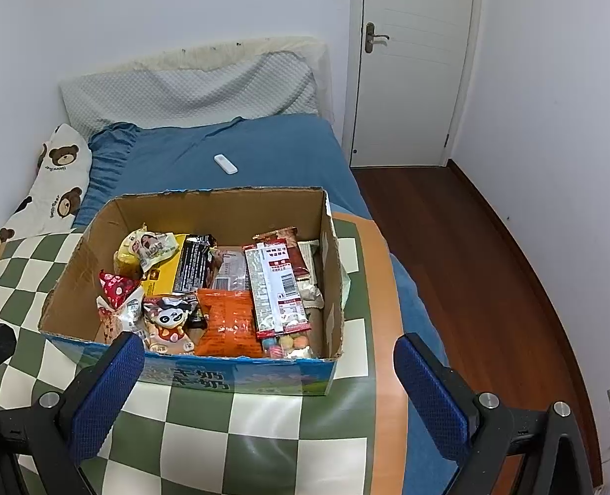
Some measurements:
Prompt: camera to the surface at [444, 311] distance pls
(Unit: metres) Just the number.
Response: 1.31

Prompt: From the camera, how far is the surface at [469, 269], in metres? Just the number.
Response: 1.48

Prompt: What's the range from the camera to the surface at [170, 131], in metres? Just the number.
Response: 1.39

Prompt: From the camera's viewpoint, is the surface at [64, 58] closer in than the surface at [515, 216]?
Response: Yes

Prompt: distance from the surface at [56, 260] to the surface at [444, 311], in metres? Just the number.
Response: 1.45

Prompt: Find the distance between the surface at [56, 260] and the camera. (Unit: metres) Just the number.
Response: 0.43

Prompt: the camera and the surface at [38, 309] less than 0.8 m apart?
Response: Yes

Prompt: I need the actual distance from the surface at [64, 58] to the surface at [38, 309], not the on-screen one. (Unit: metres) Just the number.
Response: 1.58

